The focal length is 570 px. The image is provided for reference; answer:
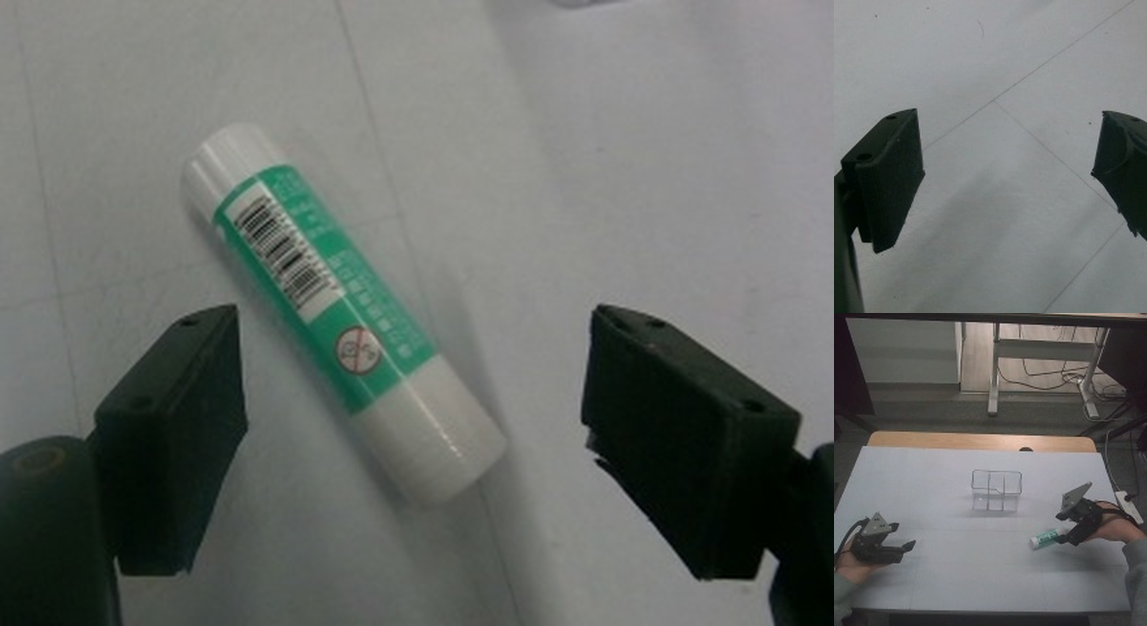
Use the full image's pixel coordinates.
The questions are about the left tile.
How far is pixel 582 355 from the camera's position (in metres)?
0.15

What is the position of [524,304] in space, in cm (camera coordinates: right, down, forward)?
(2.8, -0.2, 15.4)

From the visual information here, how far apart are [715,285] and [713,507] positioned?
0.10m

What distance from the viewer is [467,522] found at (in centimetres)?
14.2

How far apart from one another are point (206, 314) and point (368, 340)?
0.04 m

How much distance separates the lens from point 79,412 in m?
0.13

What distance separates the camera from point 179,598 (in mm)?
130

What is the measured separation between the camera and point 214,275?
145mm

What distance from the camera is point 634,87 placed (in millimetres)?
169

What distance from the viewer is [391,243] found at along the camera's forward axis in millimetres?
153

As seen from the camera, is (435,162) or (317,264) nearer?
(317,264)

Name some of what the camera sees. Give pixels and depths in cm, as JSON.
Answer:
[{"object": "tube", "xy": [342, 306], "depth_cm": 12.2}]

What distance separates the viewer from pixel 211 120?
153 millimetres

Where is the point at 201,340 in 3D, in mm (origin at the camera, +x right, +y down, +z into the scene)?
(-33, 4, 84)

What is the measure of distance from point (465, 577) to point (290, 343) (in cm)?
7.2

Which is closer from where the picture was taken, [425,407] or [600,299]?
[425,407]

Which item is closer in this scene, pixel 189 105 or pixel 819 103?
pixel 189 105

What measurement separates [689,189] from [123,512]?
0.16 metres
